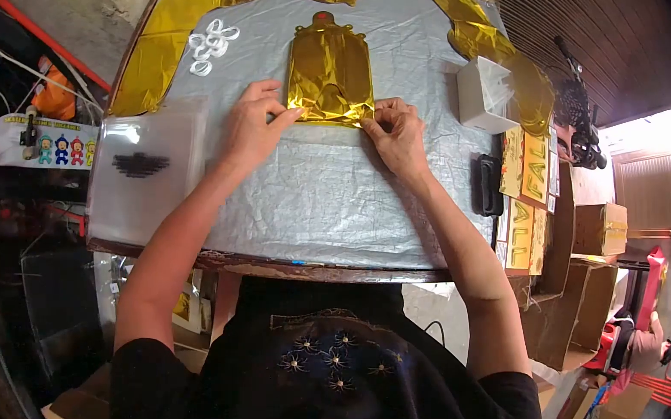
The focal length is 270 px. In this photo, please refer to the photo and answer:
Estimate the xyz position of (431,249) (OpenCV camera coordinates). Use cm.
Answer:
(15.8, 6.4, 41.2)

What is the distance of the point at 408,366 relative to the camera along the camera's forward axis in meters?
0.244

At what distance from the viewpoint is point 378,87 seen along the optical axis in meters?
0.420

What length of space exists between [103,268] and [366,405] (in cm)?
107.3

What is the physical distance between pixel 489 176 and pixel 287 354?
0.439 meters

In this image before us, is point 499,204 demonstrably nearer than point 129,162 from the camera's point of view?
No

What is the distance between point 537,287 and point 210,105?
4.481 feet

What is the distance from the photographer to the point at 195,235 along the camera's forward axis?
29.4 cm

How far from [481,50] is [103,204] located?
2.638 feet

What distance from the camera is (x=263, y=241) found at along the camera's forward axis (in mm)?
372

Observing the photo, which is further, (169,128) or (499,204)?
(499,204)

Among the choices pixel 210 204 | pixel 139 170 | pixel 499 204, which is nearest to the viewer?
pixel 210 204

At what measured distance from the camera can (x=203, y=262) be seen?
1.135 ft

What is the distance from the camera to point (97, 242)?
1.011 ft

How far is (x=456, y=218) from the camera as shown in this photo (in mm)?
330

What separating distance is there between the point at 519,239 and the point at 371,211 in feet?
1.045

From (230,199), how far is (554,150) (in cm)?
64.6

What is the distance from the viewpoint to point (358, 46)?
0.395 meters

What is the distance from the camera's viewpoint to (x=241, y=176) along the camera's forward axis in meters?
0.313

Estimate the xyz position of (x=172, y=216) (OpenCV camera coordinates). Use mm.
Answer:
(-199, 8, 281)

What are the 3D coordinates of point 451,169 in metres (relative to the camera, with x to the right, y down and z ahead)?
(0.203, -0.069, 0.425)

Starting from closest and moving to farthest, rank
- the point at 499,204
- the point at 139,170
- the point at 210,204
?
1. the point at 210,204
2. the point at 139,170
3. the point at 499,204

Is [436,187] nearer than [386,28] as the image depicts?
Yes
